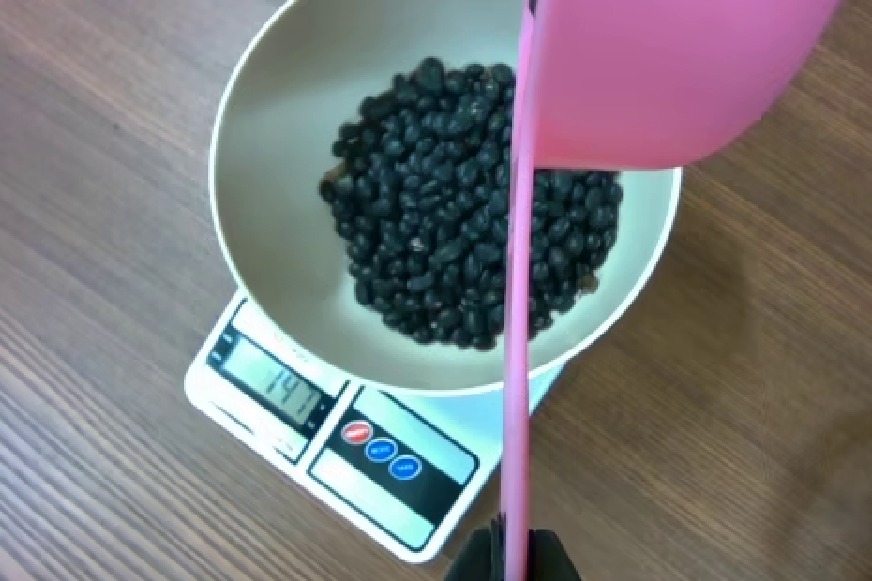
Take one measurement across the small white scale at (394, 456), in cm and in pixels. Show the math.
True span ≈ 15.2 cm
Opposite edges: (221, 318), (478, 494)
Apparent span = √((478 − 221)² + (494 − 318)²) = 311 px
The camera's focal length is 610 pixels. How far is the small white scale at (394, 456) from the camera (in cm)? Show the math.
Distance from the camera = focal length × true span / apparent span = 610 × 15.2 / 311 = 29.8 cm
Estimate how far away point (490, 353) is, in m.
0.261
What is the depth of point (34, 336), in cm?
32.5
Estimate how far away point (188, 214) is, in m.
0.326
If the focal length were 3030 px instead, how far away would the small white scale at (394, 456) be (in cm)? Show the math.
Distance from the camera = focal length × true span / apparent span = 3030 × 15.2 / 311 = 148.1 cm
